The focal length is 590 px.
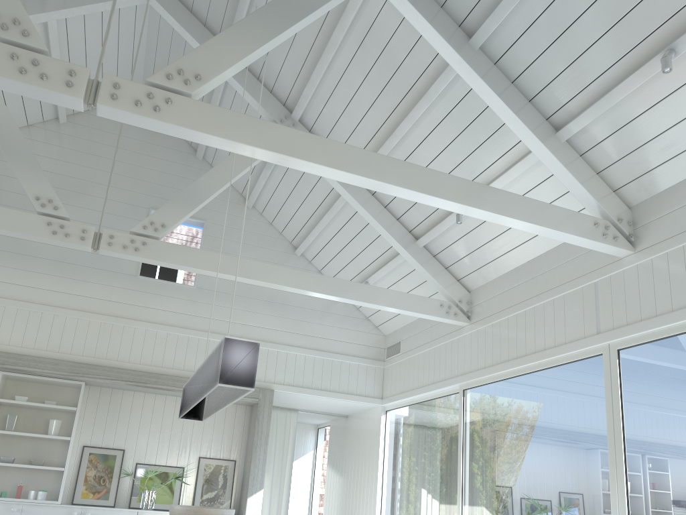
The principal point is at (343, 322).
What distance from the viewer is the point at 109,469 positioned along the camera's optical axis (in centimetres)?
738

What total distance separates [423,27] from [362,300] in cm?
272

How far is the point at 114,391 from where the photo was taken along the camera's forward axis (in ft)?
25.1

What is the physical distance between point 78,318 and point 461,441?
489 cm

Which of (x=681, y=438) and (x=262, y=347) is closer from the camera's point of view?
(x=681, y=438)

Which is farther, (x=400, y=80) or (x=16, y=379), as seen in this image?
(x=16, y=379)

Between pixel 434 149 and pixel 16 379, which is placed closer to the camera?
pixel 434 149

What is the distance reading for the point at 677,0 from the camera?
3.57 metres

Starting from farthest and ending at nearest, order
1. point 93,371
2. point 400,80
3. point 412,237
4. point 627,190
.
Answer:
point 93,371
point 412,237
point 400,80
point 627,190

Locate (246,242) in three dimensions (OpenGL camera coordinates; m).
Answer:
(-1.38, 1.14, -8.44)

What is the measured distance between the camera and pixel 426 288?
7353mm

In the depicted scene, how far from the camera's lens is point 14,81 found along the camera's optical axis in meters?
3.20

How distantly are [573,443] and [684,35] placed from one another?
307 centimetres

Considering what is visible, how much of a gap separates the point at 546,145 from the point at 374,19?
6.03ft

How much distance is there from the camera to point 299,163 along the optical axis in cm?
377

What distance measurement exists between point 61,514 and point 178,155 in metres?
4.93

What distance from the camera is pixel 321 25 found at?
543 centimetres

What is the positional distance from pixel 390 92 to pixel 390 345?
158 inches

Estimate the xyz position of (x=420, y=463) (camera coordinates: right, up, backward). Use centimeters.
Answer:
(97, -176, -740)

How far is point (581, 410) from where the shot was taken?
4.93m

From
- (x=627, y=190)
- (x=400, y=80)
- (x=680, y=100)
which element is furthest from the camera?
(x=400, y=80)

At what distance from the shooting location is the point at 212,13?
20.5ft

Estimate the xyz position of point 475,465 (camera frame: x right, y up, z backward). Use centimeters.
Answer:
(140, -150, -620)
